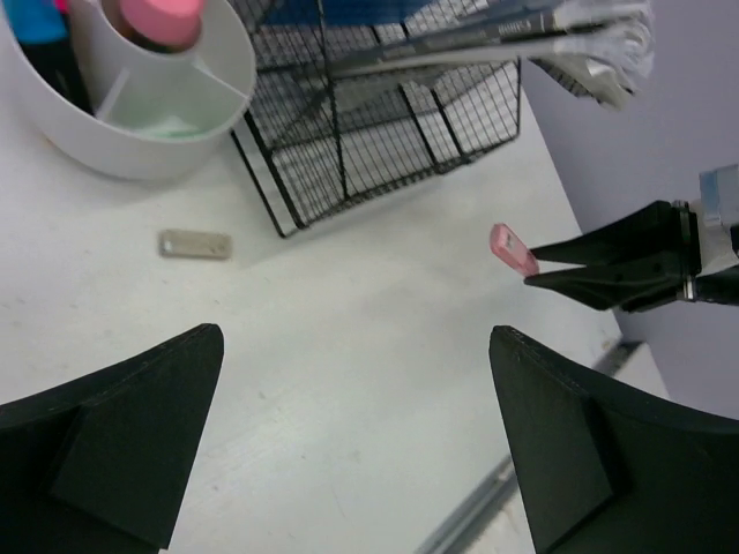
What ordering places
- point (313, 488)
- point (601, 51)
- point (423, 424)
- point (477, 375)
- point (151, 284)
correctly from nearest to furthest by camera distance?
point (601, 51), point (151, 284), point (313, 488), point (423, 424), point (477, 375)

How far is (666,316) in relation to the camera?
0.74 metres

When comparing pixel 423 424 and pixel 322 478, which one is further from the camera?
pixel 423 424

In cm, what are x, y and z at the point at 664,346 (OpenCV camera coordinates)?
(49.7, 10.9, 76.0)

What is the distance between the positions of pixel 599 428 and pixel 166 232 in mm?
352

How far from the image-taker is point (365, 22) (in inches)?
19.16

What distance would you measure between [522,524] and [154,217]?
0.51 m

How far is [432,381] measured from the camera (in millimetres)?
494

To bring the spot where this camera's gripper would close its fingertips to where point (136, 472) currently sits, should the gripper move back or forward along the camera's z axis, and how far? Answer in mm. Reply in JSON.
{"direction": "back", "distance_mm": 53}

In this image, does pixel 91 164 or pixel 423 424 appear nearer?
pixel 91 164

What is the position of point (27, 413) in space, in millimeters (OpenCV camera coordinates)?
(-58, 22, 75)

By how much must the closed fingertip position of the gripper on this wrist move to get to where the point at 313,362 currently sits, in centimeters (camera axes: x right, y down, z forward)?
(-4.9, 5.8, 26.8)

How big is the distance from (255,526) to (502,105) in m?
0.65

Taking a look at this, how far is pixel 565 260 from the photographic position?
416 mm

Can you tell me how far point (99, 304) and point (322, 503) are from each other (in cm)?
24.6

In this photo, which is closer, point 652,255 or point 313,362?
point 652,255

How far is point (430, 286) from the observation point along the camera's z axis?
20.50 inches

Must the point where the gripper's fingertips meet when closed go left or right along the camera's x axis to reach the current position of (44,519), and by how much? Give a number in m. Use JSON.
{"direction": "left", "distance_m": 0.047}

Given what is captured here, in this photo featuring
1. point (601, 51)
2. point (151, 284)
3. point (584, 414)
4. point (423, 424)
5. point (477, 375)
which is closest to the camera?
point (584, 414)

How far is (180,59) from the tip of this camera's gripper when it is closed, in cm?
24.0

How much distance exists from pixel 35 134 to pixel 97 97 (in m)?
0.06

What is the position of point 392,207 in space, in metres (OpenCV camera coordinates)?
(0.022, -0.086, 0.513)

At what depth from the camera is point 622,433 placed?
0.233ft

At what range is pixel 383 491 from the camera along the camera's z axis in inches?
17.01

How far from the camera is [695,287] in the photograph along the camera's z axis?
330 millimetres

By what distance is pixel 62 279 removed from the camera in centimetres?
31.8

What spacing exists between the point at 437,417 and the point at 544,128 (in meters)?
0.55
